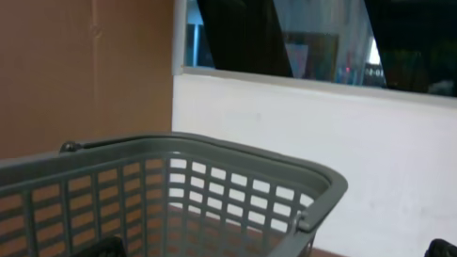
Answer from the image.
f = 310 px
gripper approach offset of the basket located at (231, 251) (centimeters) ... 25.6
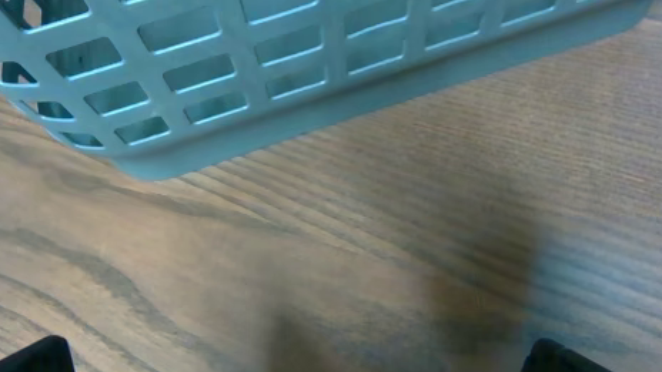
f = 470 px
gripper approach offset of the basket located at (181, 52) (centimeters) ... 9.7
